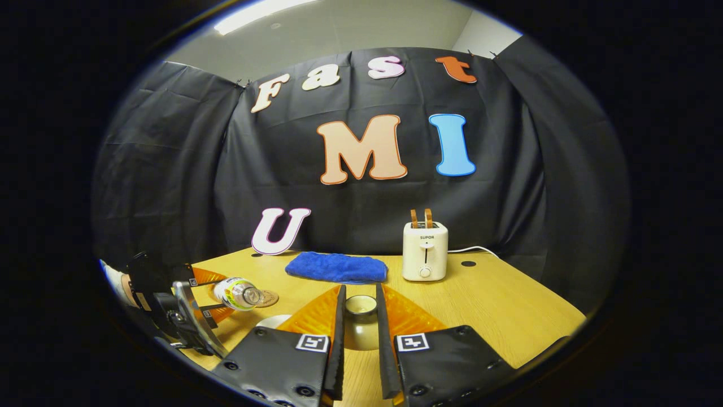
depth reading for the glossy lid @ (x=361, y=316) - 4.3 inches
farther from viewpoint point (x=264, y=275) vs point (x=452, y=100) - point (x=452, y=100)
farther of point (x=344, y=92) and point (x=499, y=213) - point (x=344, y=92)
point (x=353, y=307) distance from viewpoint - 4.7 inches
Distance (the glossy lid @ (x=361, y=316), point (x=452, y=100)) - 36.8 inches
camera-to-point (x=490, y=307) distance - 10.3 inches
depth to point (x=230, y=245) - 40.9 inches
